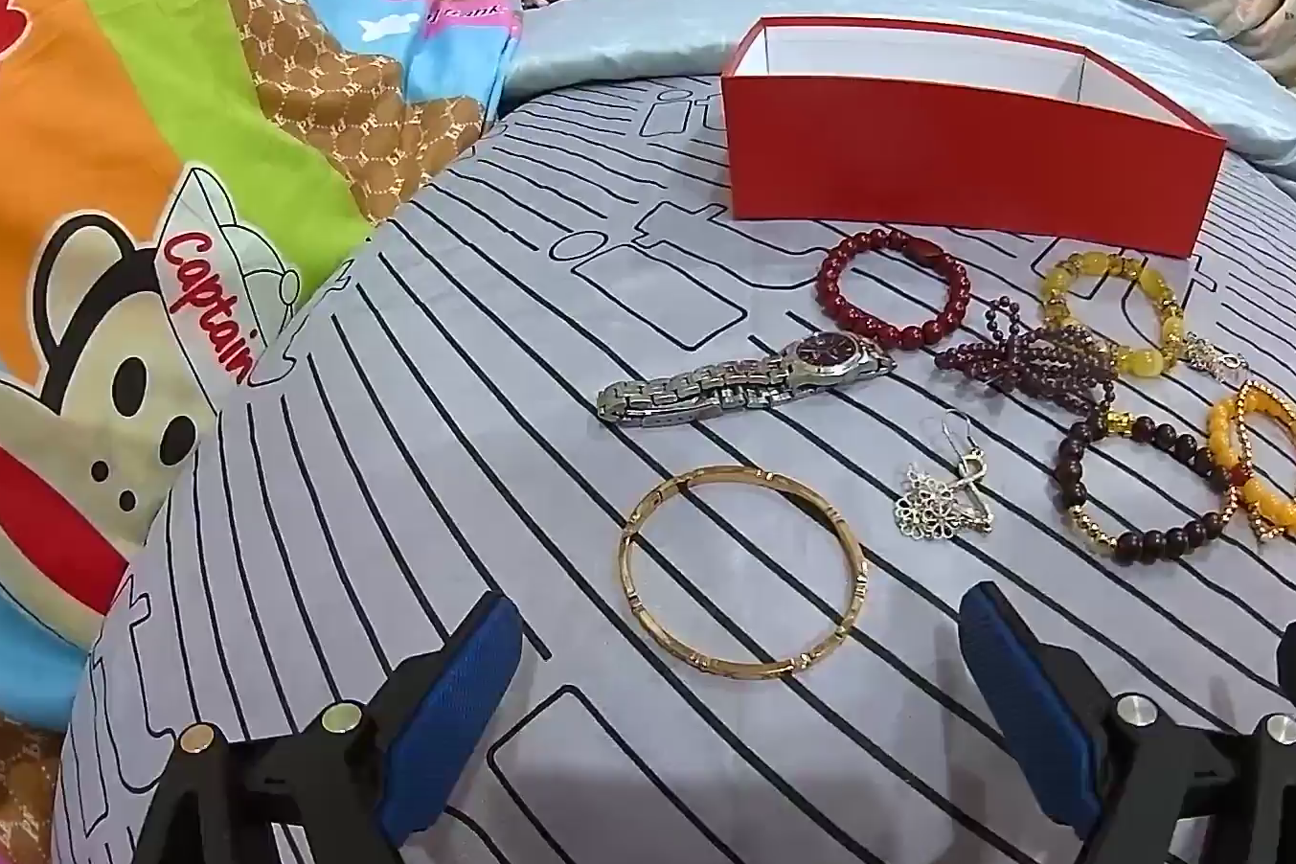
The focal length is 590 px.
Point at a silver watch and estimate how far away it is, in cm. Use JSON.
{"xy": [817, 362], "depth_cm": 17.5}
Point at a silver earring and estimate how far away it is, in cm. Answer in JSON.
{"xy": [928, 510], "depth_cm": 14.4}
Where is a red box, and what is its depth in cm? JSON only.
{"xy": [849, 120], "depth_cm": 20.6}
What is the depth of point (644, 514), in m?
0.151
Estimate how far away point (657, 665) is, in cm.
12.4
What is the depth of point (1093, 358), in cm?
16.6
